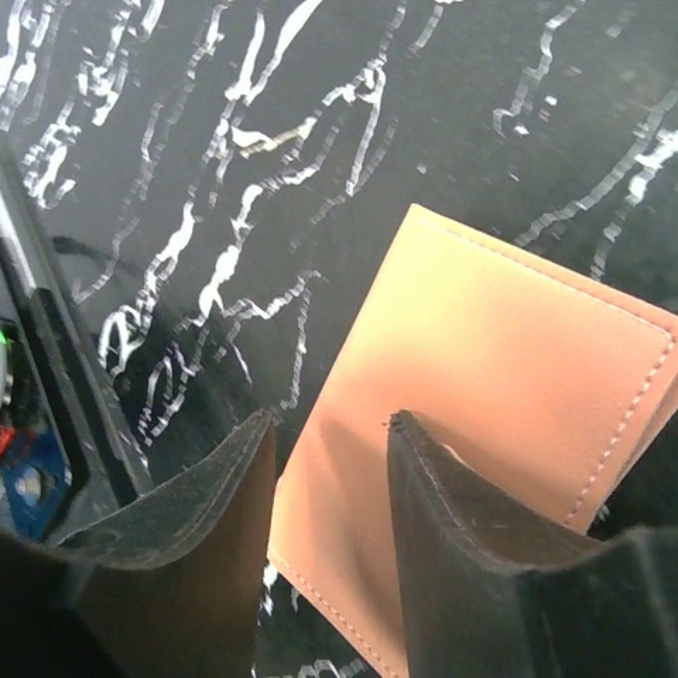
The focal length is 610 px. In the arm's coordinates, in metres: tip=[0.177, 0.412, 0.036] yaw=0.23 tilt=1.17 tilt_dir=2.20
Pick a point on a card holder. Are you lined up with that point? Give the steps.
Card holder: pixel (530, 360)
Going straight down, the gripper lands at: (373, 423)
Offset right in the image ≈ 0.044 m
Offset up in the image ≈ 0.013 m
Image right, in the arm's axes = (cos(yaw), sin(yaw)) = (cos(0.23), sin(0.23)) = (0.974, 0.228)
Image up, in the arm's axes = (-sin(yaw), cos(yaw)) = (-0.228, 0.974)
Move = offset right · image right + offset up · image up = 0.044 · (0.974, 0.228) + 0.013 · (-0.228, 0.974) = (0.040, 0.023) m
Target = tip + move = (0.177, 0.412) + (0.040, 0.023) = (0.217, 0.435) m
Length of the move = √(0.040² + 0.023²) = 0.046 m
Lined up (within 0.02 m)? 0.046 ≥ 0.02, so no
